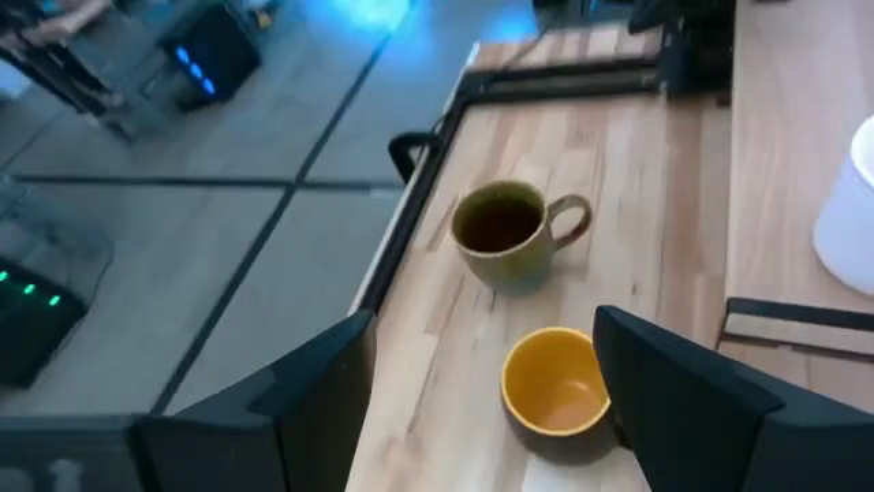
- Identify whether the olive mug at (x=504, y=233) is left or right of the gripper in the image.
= right
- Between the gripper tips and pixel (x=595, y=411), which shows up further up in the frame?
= the gripper tips
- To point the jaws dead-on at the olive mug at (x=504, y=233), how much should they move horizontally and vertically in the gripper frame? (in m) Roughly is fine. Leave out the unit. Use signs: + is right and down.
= (0.06, 0.10)
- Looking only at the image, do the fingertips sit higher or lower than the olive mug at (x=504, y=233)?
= lower
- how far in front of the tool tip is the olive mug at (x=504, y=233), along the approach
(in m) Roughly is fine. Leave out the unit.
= 0.40
